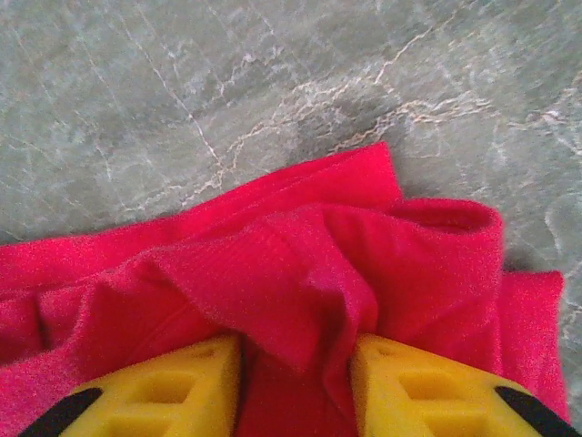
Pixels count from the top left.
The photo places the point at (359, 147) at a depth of 9.3 centimetres.
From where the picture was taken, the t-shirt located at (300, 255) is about 7.9 centimetres away.
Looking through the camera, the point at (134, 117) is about 10.1 centimetres away.
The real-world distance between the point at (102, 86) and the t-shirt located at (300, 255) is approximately 7.5 centimetres.
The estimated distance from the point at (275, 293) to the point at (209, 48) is 6.6 centimetres.
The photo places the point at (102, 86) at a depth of 10.0 centimetres.
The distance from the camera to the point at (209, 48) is 9.4 centimetres.
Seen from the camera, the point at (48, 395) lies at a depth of 8.4 centimetres.
